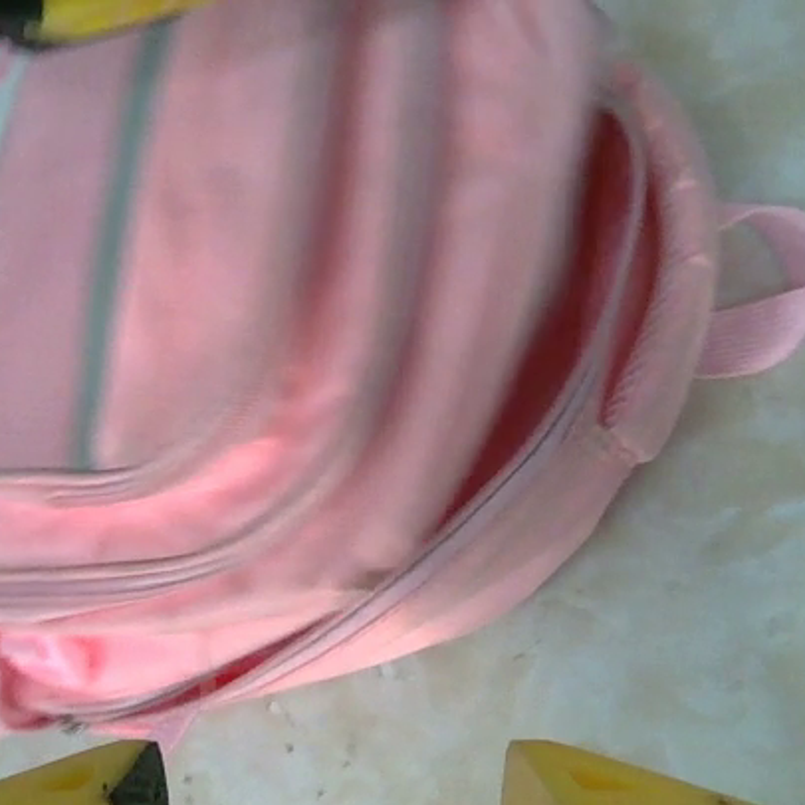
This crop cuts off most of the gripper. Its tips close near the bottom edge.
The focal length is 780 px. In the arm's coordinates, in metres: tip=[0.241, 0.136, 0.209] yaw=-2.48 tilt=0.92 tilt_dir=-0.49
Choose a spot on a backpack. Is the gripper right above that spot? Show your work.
Backpack: at (250, 397)
Spot straight below the gripper: (619, 762)
Offset right in the picture ≈ -0.074 m
Offset up in the picture ≈ 0.104 m
Picture right, in the arm's axes = (cos(yaw), sin(yaw)) = (cos(-2.48), sin(-2.48)) = (-0.789, -0.614)
Picture up, in the arm's axes = (-sin(yaw), cos(yaw)) = (0.614, -0.789)
Move = offset right × picture right + offset up × picture up = -0.074 × (-0.789, -0.614) + 0.104 × (0.614, -0.789) = (0.122, -0.037) m
New position = tip + move = (0.241, 0.136) + (0.122, -0.037) = (0.363, 0.099) m
Distance to move = √(0.122² + (-0.037)²) = 0.127 m
Lined up (within 0.02 m)? 0.127 ≥ 0.02, so no
